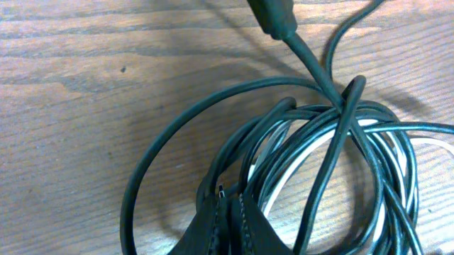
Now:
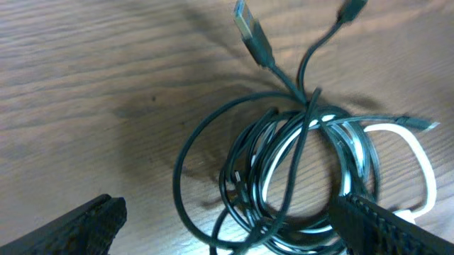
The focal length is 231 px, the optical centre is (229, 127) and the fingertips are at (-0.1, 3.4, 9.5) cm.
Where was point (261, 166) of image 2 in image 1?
[263, 183]
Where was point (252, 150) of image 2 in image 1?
[251, 157]
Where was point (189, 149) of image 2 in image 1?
[164, 146]
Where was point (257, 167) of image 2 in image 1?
[257, 183]
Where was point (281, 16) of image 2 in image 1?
out of view
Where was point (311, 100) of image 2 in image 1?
[347, 94]
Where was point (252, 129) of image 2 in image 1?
[256, 127]
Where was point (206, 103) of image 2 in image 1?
[196, 83]
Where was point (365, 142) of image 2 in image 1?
[411, 160]
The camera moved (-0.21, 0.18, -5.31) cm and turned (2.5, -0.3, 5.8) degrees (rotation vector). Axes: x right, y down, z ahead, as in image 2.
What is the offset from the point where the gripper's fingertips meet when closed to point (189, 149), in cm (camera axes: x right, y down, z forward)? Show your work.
Same point in image 1: (164, 146)
Lens distortion: small
Without the rotation = (164, 146) rotated by (-2.5, 0.3, -5.8) degrees = (168, 163)
Disparity in x = 168 - 189 = -21 px
Pixels from centre = 168 - 229 = -61 px
Depth = (focal length · move right - pixels from centre · move ahead) / disparity = (231 · (-0.21) - (-61) · (-5.31)) / (-21) = (-48.51 - 323.91) / (-21) = -372.42 / (-21) = 17.7 cm
Right of the camera = (x - centre x) · depth / focal length = (189 - 229) · 17.7 / 231 = -3.1 cm
Down from the camera = (y - centre y) · depth / focal length = (149 - 127) · 17.7 / 231 = 1.7 cm
Offset = (right, down, depth) - fingertips = (-3.1, 1.7, 17.7) - (-0.1, 3.4, 9.5) = (-3.0, -1.7, 8.2) cm
Between the fingers? no
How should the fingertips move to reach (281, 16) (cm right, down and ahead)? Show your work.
Same point in image 1: out of view, so can't triangulate
Depth ≈ 21.6 cm
Right of the camera = (x - centre x) · depth / focal length = (281 - 229) · 21.6 / 231 = 4.9 cm
Down from the camera = (y - centre y) · depth / focal length = (16 - 127) · 21.6 / 231 = -10.4 cm
Offset = (right, down, depth) - fingertips = (4.9, -10.4, 21.6) - (-0.1, 3.4, 9.5) = (5.0, -13.8, 12.1) cm
Between the fingers? no
